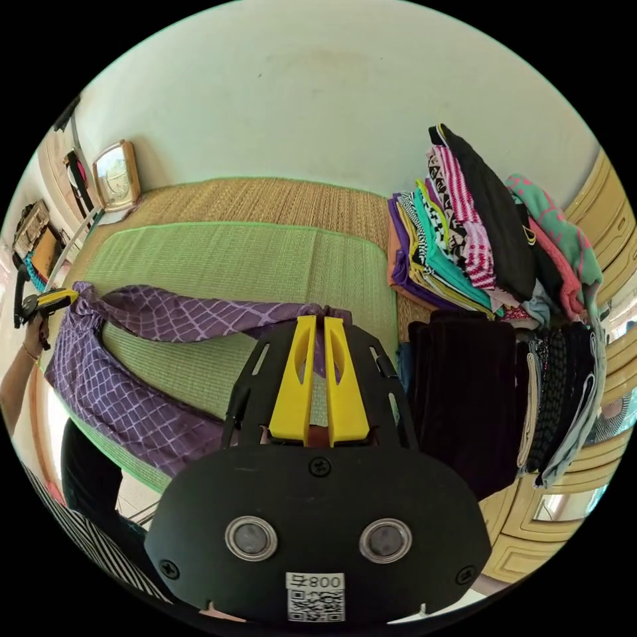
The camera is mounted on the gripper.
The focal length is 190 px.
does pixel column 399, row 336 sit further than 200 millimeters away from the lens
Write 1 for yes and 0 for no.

1

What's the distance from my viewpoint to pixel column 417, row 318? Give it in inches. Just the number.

14.4

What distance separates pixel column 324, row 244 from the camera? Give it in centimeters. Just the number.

40.3

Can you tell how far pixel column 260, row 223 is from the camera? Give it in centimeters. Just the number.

40.6

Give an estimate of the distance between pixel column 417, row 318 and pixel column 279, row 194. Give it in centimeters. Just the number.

49.7

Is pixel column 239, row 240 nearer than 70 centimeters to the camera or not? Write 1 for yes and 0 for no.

1

